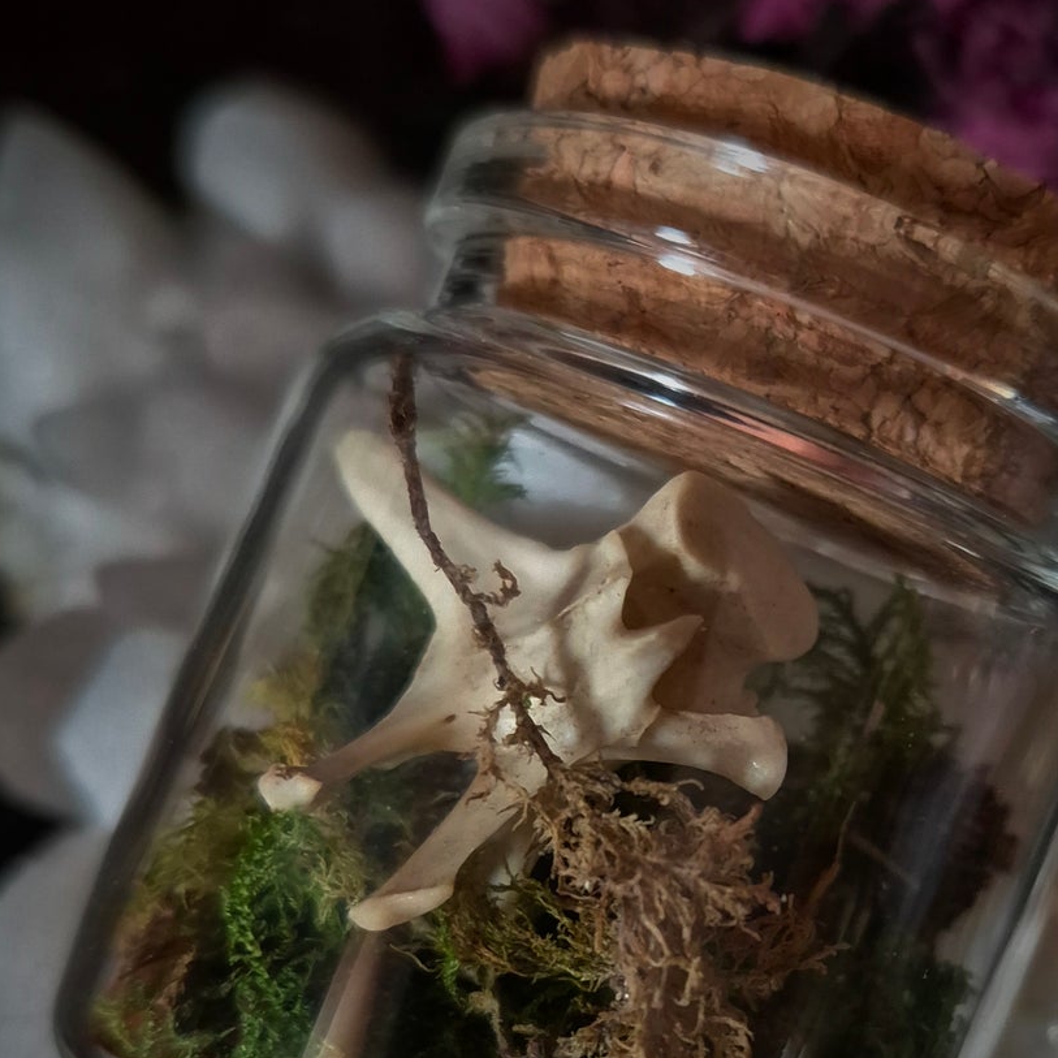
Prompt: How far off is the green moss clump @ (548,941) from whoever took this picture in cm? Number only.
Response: 11.3

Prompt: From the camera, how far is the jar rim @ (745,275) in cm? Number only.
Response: 11.5

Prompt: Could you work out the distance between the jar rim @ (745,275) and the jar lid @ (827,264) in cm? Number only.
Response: 0.4

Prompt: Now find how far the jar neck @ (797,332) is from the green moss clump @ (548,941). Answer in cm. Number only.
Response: 3.2

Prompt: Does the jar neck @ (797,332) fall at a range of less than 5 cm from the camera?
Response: No

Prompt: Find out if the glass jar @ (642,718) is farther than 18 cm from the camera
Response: No

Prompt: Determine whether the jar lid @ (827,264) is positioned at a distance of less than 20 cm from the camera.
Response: Yes

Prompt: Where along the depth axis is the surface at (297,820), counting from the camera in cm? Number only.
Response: 12.0

